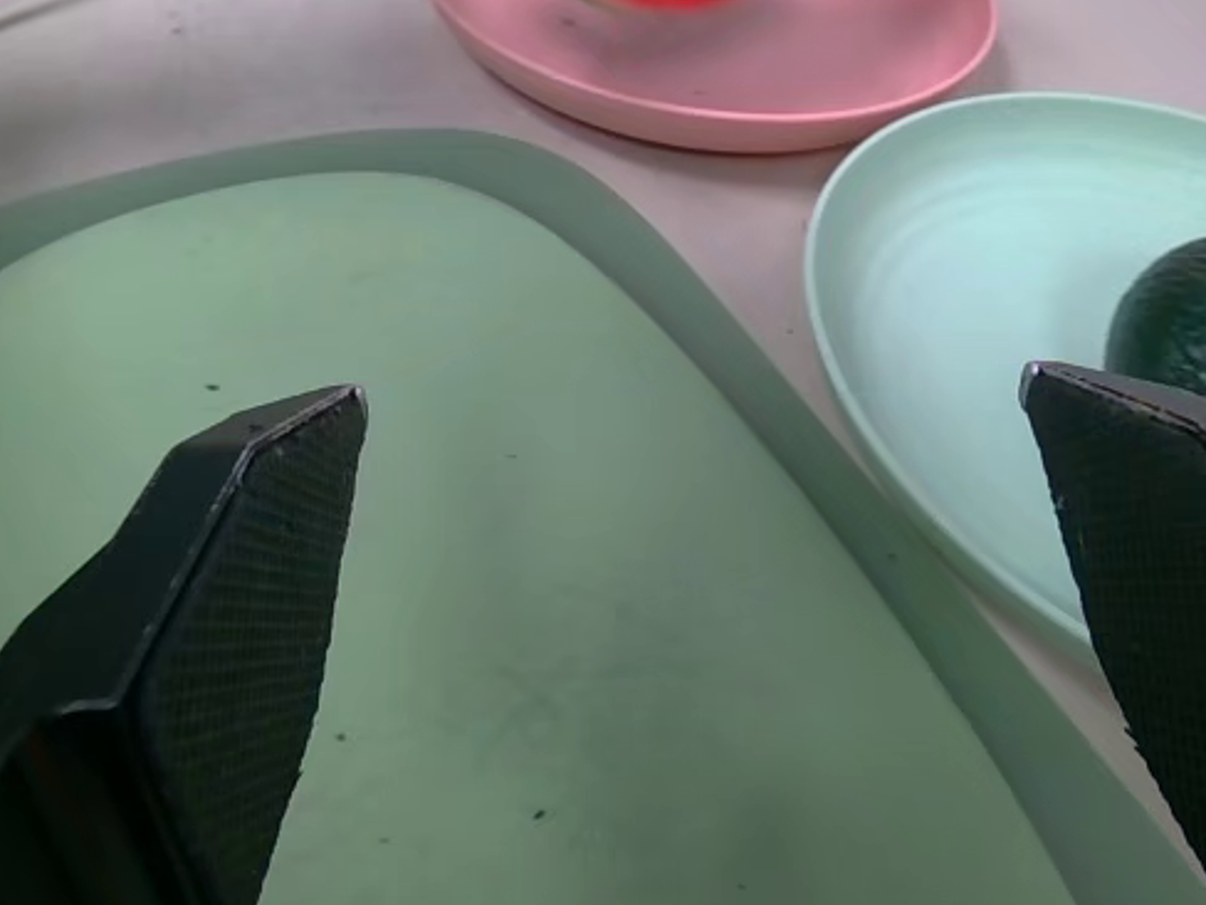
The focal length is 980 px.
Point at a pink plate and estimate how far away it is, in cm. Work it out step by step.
Position in the image: (871, 23)
Edge pixels: (458, 34), (994, 12)
Span in pixels = sqrt((994 - 458)^2 + (34 - 12)^2) = 536 px
Physical span ≈ 16.9 cm
Distance = focal length * physical span / span in pixels = 980 * 16.9 / 536 = 30.9 cm
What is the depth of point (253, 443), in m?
0.077
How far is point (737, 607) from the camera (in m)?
0.181
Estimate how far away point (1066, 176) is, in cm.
27.4
